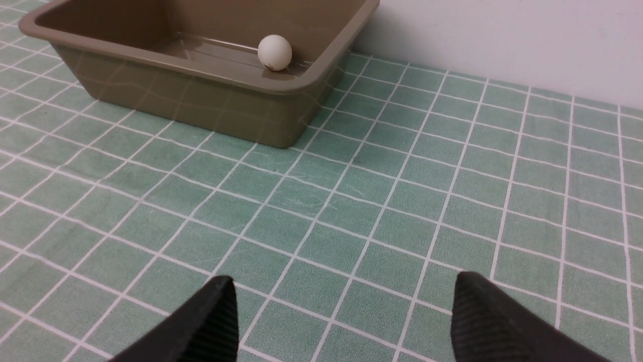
The distance between the camera and the spot at pixel (566, 41) comes out to 498 mm.
The camera sees the spot at pixel (428, 266) at a depth of 350 mm.
Between the spot at pixel (613, 240) and the spot at pixel (132, 130), the one closer to the camera is the spot at pixel (613, 240).
For the spot at pixel (501, 152) versus the spot at pixel (207, 203), the deeper object is the spot at pixel (501, 152).
